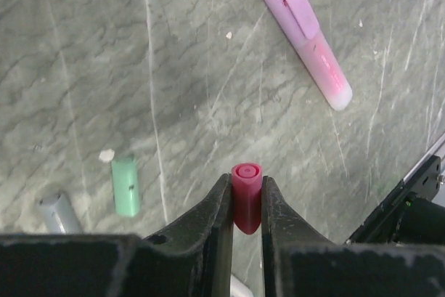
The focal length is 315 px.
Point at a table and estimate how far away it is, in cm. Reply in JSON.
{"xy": [29, 77], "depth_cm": 13.4}
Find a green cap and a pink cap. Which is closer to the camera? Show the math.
Green cap: at (126, 186), depth ≈ 16.2 cm
Pink cap: at (247, 208), depth ≈ 12.5 cm
Compare the depths: 12.5 < 16.2
Closer to the camera: pink cap
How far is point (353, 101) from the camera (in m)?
0.29
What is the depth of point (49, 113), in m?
0.14
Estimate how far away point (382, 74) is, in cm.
30.8
